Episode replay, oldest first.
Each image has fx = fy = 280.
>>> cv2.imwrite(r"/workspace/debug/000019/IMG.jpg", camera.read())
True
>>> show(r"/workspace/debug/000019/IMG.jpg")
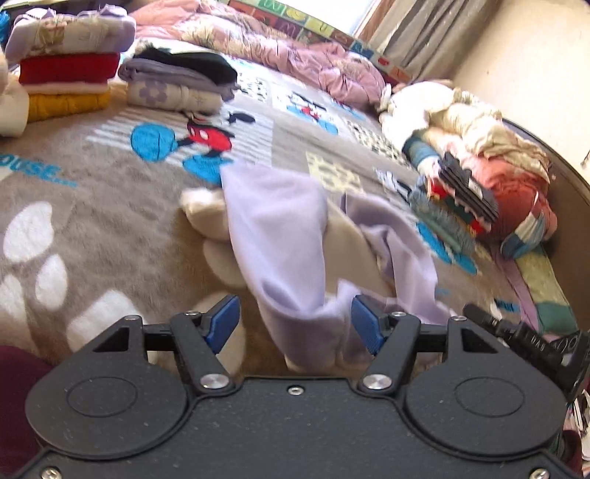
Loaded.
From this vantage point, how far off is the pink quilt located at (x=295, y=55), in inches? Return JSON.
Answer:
{"value_in": 52.7}
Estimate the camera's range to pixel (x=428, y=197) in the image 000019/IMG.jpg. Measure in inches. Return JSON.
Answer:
{"value_in": 25.5}
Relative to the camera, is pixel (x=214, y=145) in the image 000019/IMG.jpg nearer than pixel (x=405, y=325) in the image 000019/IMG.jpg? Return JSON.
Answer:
{"value": false}
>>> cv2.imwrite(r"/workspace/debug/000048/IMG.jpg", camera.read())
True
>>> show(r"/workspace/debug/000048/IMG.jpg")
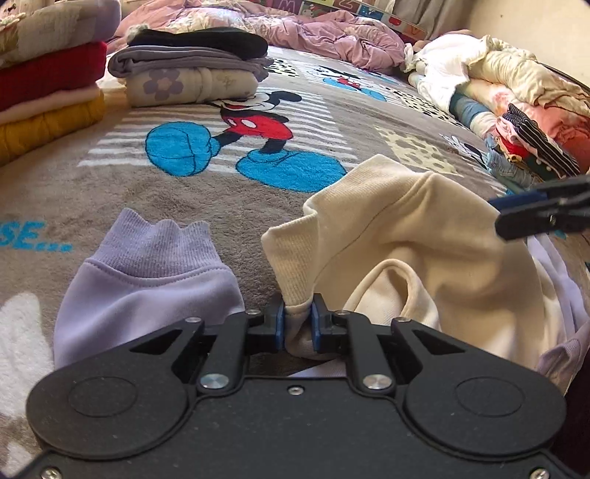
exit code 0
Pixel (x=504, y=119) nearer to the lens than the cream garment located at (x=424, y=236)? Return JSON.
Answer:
{"value": false}
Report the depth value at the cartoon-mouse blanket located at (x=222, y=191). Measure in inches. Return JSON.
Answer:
{"value_in": 8.5}
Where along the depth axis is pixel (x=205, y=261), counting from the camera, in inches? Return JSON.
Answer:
{"value_in": 5.9}
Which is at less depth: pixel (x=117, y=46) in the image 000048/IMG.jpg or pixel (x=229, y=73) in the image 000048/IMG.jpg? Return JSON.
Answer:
{"value": "pixel (x=229, y=73) in the image 000048/IMG.jpg"}
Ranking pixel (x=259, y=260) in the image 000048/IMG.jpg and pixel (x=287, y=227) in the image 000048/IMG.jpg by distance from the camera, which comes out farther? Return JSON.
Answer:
{"value": "pixel (x=259, y=260) in the image 000048/IMG.jpg"}
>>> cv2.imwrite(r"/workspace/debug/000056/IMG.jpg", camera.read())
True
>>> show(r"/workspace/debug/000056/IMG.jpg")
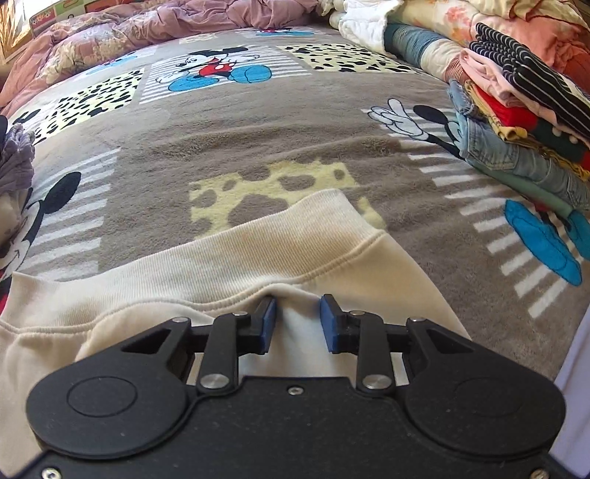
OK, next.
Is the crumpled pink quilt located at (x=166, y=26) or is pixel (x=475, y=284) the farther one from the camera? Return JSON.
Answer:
{"value": "crumpled pink quilt located at (x=166, y=26)"}
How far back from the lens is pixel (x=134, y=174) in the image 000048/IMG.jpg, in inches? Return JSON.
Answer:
{"value_in": 8.2}
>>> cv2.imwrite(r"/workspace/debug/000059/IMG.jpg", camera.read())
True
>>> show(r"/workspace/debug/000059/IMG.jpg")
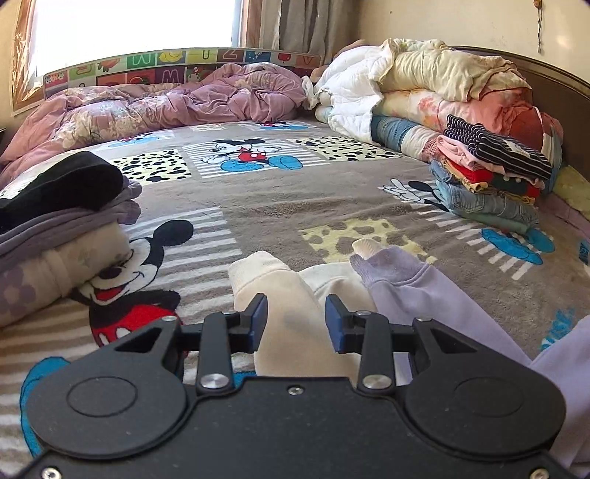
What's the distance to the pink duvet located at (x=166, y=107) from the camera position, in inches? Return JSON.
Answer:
{"value_in": 40.3}
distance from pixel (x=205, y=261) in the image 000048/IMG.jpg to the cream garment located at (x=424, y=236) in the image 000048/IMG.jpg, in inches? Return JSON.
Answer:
{"value_in": 5.5}
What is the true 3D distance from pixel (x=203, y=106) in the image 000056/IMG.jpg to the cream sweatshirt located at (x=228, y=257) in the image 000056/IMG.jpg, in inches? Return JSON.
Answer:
{"value_in": 10.6}
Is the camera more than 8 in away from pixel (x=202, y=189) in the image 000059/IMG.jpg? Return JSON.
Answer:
{"value": true}
